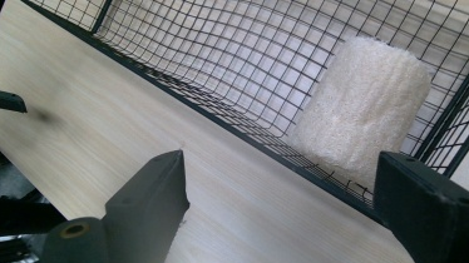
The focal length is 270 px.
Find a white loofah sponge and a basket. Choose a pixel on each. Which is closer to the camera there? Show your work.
White loofah sponge: pixel (354, 123), depth ≈ 15.1 cm
Basket: pixel (236, 55), depth ≈ 25.2 cm
Depths: 15.1 < 25.2
Answer: white loofah sponge
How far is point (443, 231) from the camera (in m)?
0.065
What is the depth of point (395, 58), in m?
0.150
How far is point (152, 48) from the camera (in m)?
0.292
